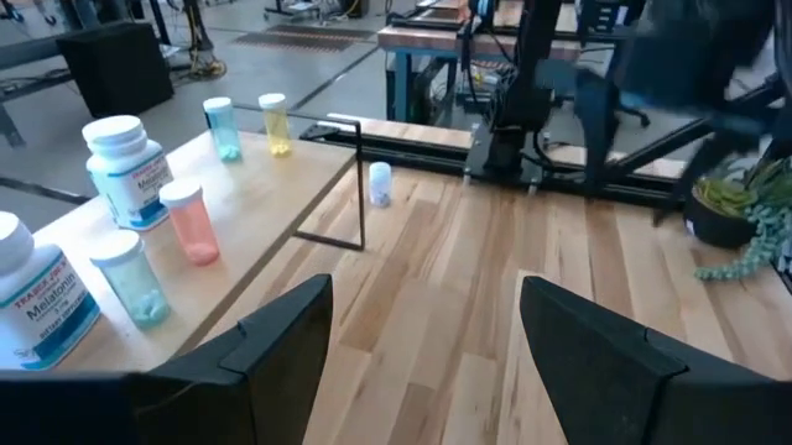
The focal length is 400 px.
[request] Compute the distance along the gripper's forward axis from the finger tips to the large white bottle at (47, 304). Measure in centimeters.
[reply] About 9.7 cm, forward only.
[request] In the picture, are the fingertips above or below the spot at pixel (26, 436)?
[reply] The fingertips appear above the spot at pixel (26, 436) in the picture.
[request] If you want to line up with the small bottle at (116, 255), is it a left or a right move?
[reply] Left, I think.
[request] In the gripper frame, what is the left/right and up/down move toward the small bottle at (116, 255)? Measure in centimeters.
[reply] In the end effector's frame, pointing the fingers straight at the small bottle at (116, 255) calls for a shift of 16.7 cm left and 3.5 cm down.
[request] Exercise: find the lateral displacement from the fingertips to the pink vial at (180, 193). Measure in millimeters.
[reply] Roughly 158 mm left for the pink vial at (180, 193).
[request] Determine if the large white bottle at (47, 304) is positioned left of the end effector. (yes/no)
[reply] yes
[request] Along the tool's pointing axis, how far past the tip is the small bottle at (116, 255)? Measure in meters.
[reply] That'd be 0.105 m.
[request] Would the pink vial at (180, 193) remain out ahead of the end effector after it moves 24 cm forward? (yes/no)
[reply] no
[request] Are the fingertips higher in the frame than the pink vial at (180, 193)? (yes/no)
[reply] No.
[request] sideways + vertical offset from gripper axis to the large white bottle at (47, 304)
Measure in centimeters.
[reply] In gripper coordinates, pointing the fingers straight at the large white bottle at (47, 304) calls for a shift of 20.8 cm left and 6.3 cm down.
